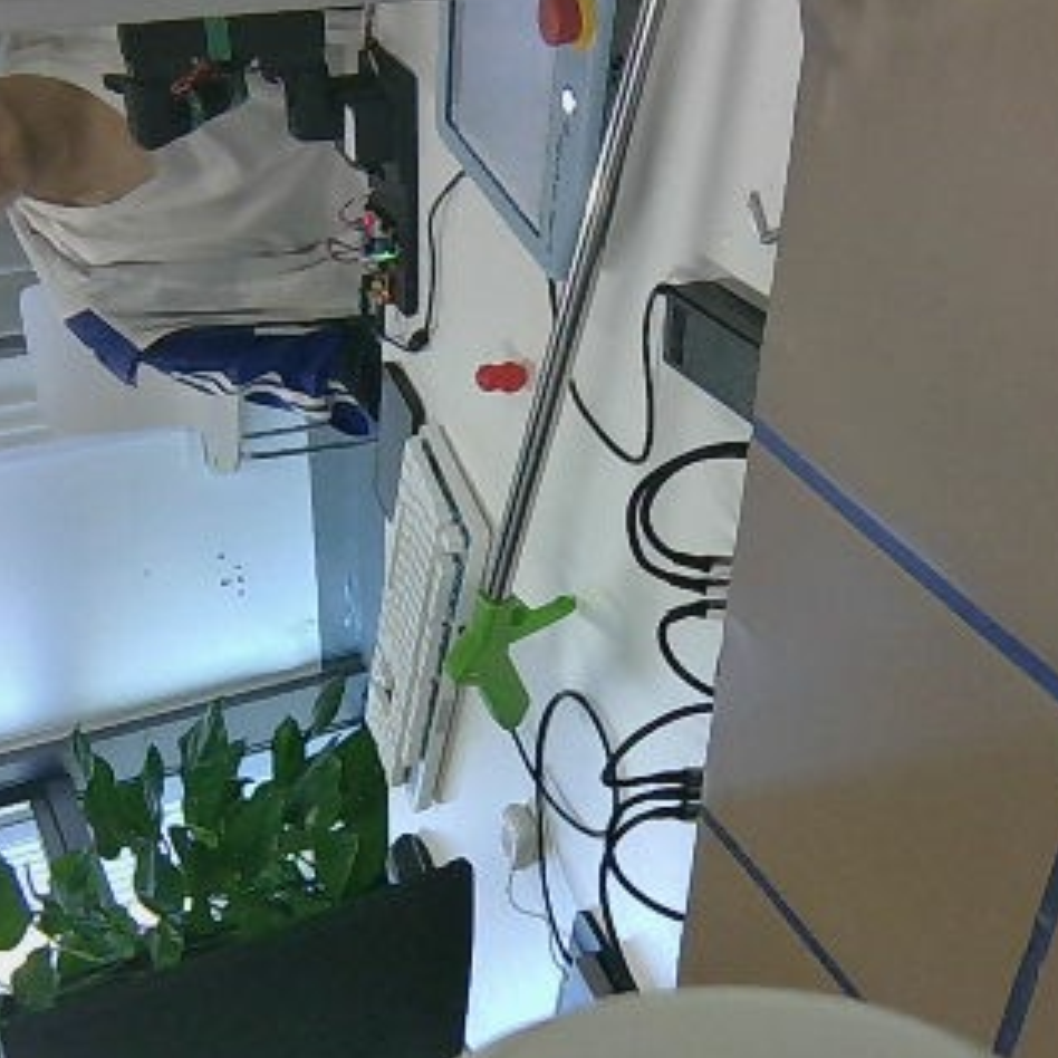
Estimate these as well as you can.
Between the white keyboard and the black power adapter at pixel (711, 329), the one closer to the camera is the black power adapter.
